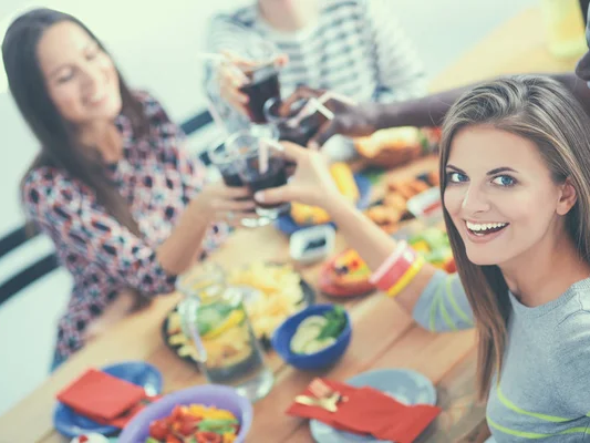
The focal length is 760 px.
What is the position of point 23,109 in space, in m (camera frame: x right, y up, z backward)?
(-0.79, 0.33, -2.18)

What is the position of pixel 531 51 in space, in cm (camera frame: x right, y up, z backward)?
(85, 61, -274)

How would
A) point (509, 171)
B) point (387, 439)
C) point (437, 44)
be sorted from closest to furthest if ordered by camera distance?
point (509, 171)
point (387, 439)
point (437, 44)

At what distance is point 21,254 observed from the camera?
4.21m

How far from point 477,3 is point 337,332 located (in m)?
4.32

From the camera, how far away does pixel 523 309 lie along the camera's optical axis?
1181 mm

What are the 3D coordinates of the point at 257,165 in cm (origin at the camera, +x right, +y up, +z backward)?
(-8, 12, -167)

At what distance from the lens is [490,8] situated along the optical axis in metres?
5.25

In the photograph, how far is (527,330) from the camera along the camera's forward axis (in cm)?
117

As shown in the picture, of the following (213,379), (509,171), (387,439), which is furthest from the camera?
(213,379)

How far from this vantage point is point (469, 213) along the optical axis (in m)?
1.10

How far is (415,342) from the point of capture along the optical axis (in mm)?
1563

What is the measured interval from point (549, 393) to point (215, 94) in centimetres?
174

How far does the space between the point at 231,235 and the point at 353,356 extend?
730mm

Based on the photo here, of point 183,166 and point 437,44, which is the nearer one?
point 183,166

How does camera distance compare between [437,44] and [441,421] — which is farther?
[437,44]

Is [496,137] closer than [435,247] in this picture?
Yes

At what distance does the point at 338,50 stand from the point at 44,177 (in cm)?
123

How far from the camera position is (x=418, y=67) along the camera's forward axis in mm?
2835

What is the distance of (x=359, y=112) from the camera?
1845 mm

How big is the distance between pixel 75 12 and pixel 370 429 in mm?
3824

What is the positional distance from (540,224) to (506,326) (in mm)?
256

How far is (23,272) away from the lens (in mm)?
2508
